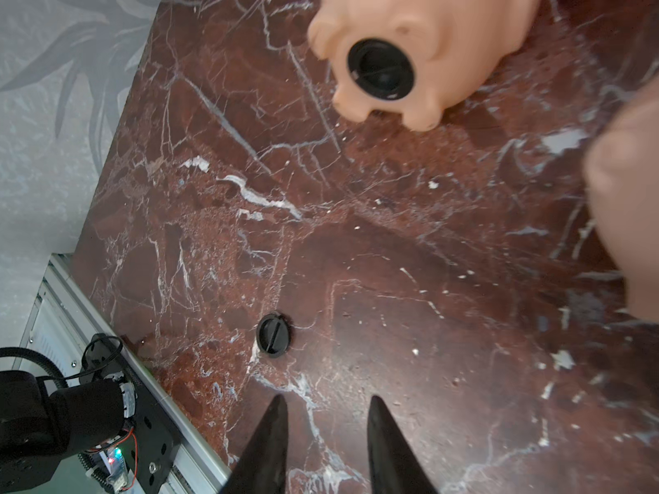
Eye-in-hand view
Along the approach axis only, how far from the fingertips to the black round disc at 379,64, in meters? 0.135
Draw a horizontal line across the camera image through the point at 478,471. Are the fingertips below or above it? Above
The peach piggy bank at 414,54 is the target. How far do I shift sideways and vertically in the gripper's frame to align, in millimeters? right 46, up 109
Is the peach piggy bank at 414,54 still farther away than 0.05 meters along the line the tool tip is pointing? Yep
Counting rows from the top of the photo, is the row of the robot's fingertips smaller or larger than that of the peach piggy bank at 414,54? Larger
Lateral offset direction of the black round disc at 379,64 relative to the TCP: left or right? right
